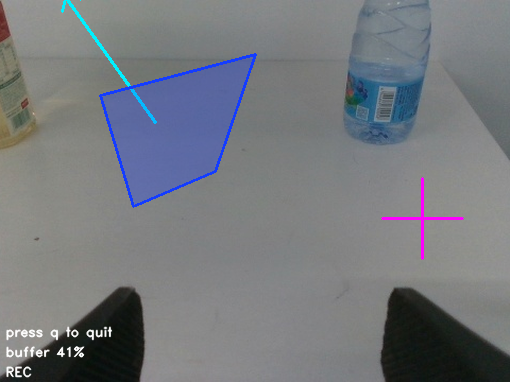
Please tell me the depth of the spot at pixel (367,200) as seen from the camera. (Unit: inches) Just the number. 14.8
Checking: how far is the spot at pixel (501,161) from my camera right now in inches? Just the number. 16.6
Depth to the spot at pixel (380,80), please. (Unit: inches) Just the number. 15.9
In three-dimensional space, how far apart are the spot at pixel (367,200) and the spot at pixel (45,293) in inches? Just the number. 9.4
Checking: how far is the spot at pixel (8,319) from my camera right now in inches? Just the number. 11.0
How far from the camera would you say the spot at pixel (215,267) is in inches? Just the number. 12.4
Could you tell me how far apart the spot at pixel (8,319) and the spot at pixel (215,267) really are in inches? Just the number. 5.0
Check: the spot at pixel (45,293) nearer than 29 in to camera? Yes.
